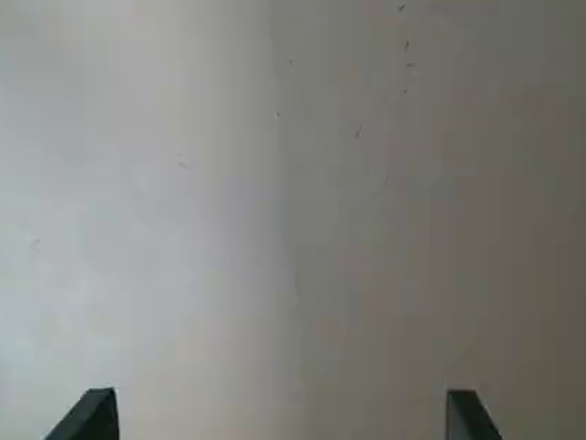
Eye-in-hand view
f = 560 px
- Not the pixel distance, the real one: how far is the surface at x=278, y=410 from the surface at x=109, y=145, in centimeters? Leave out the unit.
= 35.0
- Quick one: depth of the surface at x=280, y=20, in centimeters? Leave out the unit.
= 55.8
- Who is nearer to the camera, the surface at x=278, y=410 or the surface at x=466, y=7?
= surface at x=466, y=7
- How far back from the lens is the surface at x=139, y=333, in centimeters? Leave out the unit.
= 64.4
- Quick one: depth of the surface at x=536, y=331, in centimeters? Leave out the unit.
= 57.7
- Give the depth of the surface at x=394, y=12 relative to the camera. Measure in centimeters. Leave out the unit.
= 54.0
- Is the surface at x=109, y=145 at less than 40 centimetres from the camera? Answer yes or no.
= No.
